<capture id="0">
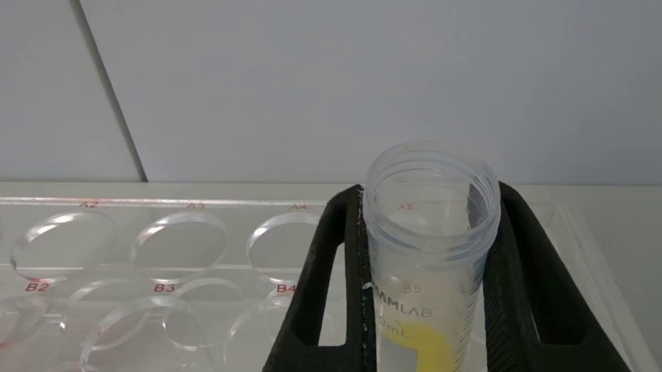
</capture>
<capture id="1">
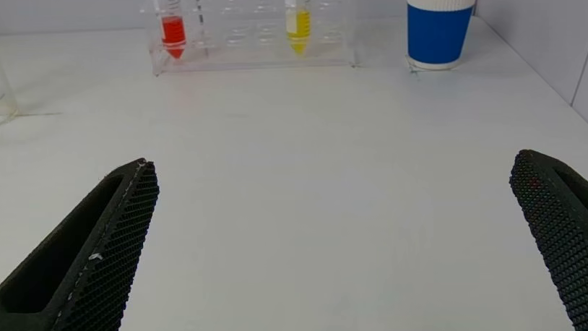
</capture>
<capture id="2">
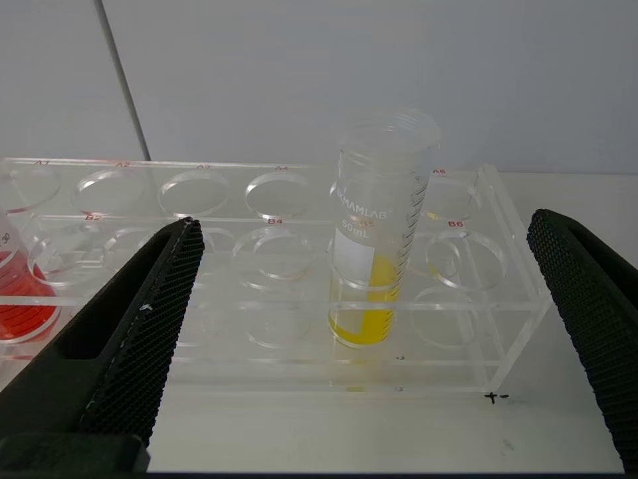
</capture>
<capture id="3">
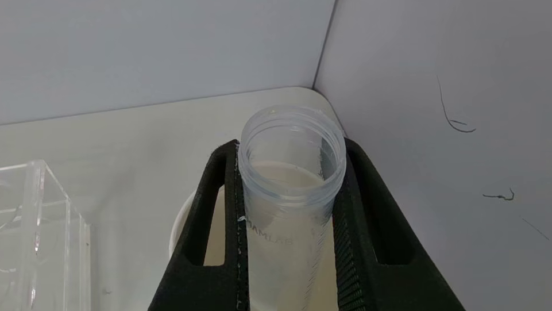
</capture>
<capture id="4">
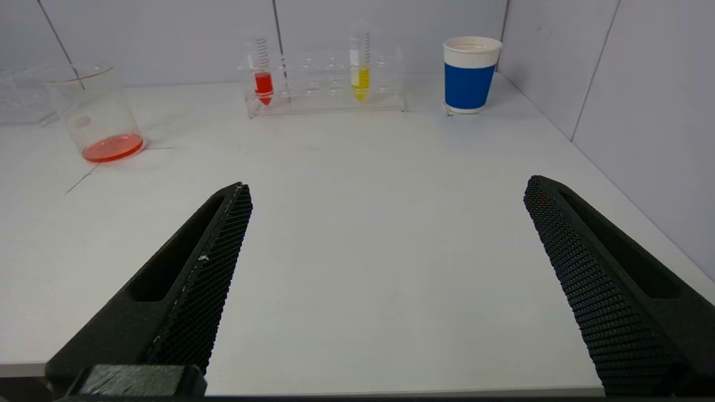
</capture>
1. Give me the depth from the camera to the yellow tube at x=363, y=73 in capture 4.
52.7 cm.
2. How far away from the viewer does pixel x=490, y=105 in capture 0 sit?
25.8 cm.
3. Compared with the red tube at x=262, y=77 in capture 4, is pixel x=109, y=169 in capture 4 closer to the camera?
Yes.
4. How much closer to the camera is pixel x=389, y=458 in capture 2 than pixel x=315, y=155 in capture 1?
22.5 cm.
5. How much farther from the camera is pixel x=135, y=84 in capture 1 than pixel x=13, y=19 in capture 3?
32.4 cm.
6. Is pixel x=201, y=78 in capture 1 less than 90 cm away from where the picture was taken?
Yes.
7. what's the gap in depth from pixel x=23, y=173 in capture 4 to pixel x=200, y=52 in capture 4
22.2 cm.
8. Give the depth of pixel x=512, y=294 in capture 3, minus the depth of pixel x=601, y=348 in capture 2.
8.4 cm.
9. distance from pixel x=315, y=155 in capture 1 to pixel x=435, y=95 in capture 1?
16.2 cm.
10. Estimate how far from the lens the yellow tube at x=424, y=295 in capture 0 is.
10.8 cm.
